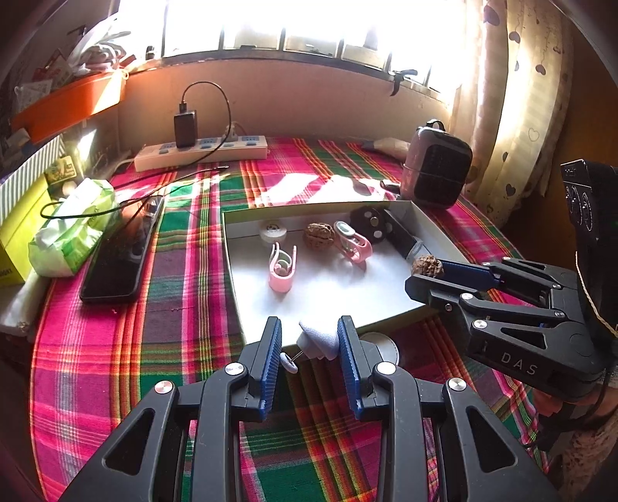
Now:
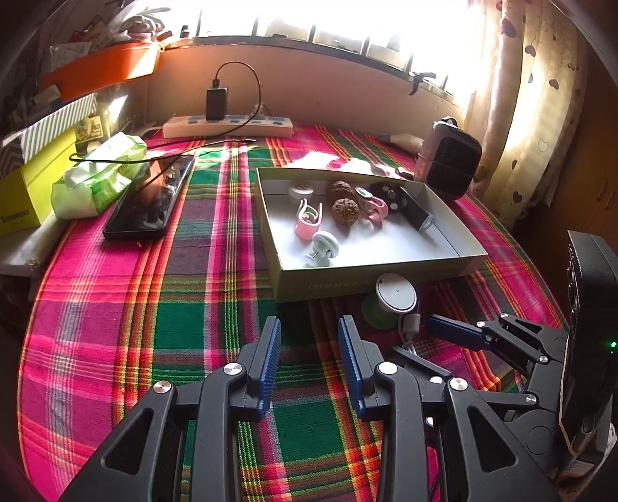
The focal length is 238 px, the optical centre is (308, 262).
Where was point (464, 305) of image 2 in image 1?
[455, 338]
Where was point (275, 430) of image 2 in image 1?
[261, 490]
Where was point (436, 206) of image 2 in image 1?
[424, 224]
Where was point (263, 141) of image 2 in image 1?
[236, 166]
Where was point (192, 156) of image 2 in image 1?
[161, 197]
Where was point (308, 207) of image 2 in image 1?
[281, 252]
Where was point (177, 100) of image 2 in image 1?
[149, 126]
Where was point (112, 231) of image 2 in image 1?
[88, 296]
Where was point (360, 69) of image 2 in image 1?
[336, 73]
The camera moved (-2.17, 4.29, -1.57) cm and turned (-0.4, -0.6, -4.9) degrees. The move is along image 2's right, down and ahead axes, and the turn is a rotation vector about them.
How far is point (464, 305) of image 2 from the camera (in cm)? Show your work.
Same point in image 1: (455, 338)
Lens distortion: too large to triangulate
Estimated depth ≈ 21.0 cm
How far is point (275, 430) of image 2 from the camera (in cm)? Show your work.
Same point in image 1: (261, 490)
Lens distortion: too large to triangulate
Estimated depth ≈ 11.2 cm
